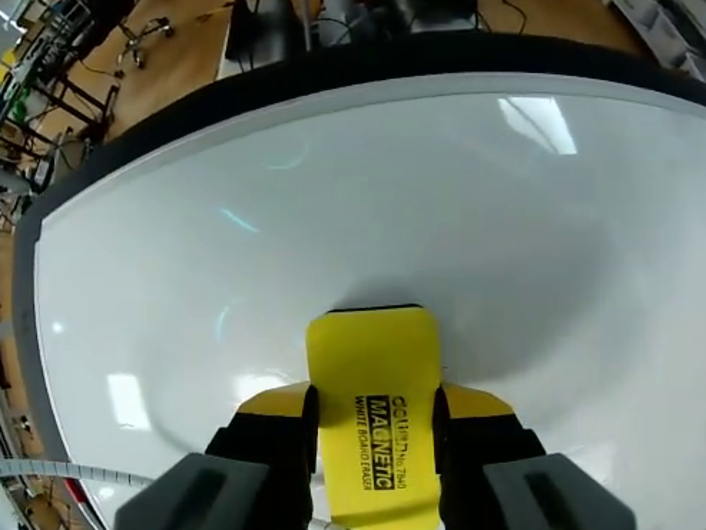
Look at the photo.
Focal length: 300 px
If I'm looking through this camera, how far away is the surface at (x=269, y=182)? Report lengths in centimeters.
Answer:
15.0
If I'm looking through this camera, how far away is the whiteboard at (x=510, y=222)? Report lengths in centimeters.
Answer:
12.8
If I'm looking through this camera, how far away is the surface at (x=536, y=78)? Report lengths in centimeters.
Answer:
13.2
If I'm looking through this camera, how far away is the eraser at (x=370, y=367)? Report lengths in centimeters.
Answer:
9.8
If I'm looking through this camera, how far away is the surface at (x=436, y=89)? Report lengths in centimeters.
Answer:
14.0
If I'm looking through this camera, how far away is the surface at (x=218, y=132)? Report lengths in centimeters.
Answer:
15.9
